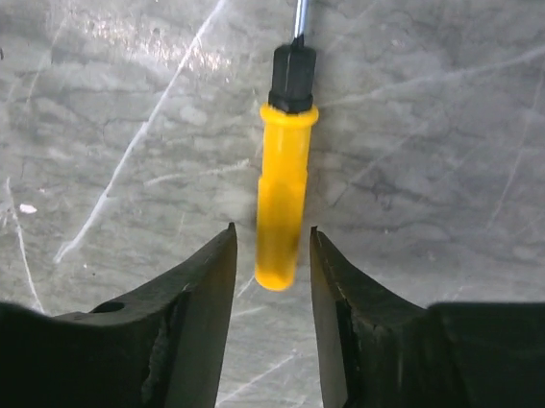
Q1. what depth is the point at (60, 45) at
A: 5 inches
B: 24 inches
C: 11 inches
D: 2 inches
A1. A: 5 inches

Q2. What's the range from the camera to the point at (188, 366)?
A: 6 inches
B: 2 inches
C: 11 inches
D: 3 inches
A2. D: 3 inches

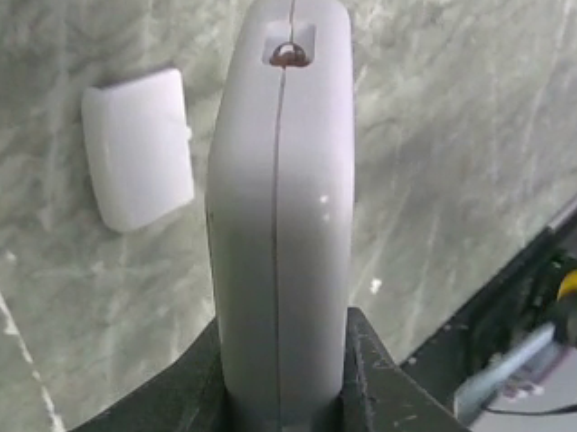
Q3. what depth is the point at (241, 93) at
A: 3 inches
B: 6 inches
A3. A: 3 inches

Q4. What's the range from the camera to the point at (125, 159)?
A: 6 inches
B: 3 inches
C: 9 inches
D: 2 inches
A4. C: 9 inches

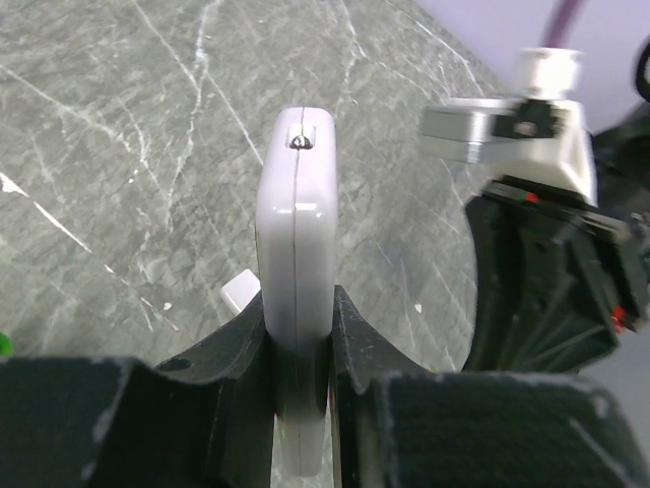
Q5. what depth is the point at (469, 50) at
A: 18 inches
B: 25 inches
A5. B: 25 inches

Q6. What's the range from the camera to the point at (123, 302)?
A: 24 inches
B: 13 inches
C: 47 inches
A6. B: 13 inches

